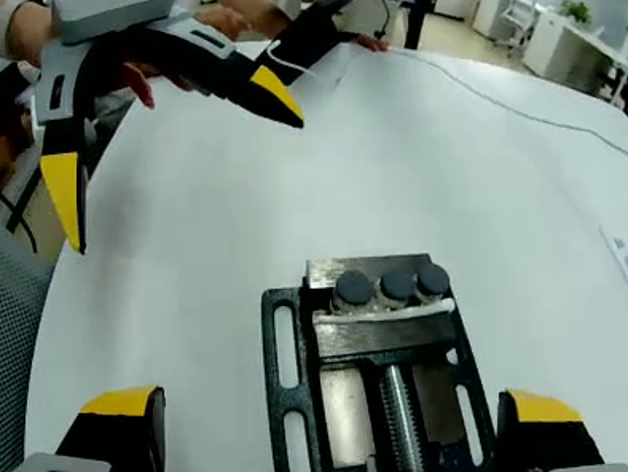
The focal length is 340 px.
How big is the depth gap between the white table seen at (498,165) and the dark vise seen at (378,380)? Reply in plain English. The white table seen at (498,165) is farther from the camera than the dark vise seen at (378,380) by 18.3 centimeters.
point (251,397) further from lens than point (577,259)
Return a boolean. false
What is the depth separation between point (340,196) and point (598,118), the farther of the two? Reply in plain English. Taking point (340,196) as the reference, point (598,118) is farther away by 23.5 centimeters.
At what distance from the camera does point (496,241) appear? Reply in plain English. From the viewpoint of this photo, point (496,241) is 27.6 centimeters away.
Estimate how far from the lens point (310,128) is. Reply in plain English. The camera sees point (310,128) at a depth of 36.1 centimeters.
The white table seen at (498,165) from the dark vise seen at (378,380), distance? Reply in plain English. The 3D distance between the white table seen at (498,165) and the dark vise seen at (378,380) comes to 30.5 centimeters.
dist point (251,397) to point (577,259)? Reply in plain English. From point (251,397) to point (577,259) it is 32.8 centimeters.
